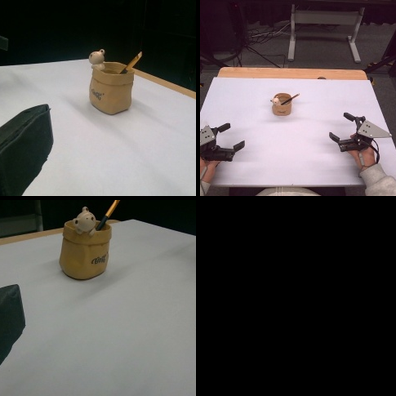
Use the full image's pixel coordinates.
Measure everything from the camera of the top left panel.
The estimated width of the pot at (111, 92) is 7cm.
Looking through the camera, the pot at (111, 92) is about 30cm away.
